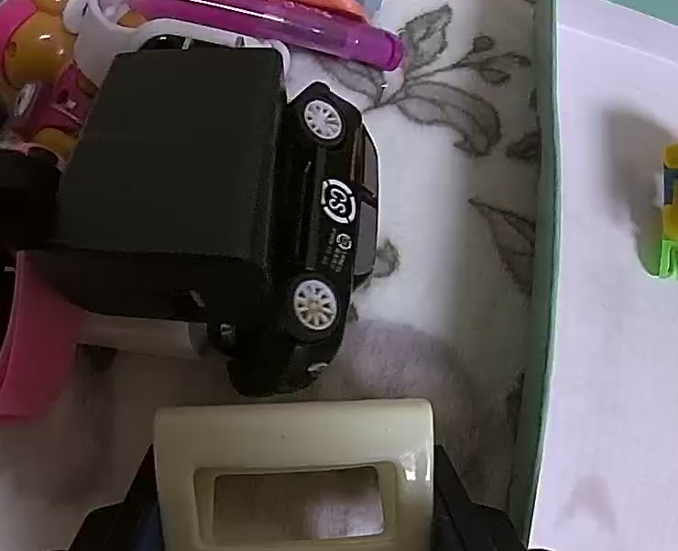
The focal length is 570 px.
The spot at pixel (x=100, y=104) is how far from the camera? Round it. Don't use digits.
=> four inches
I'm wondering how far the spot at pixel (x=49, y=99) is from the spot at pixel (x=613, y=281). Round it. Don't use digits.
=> six inches
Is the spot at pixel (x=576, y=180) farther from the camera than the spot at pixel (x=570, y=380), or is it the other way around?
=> the spot at pixel (x=576, y=180)
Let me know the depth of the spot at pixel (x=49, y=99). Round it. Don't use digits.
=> five inches
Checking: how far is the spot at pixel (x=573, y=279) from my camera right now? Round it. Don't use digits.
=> six inches
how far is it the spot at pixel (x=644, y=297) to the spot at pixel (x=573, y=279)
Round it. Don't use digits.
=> one inch
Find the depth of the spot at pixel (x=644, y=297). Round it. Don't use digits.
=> six inches
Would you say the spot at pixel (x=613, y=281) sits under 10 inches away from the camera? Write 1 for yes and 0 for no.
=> 1
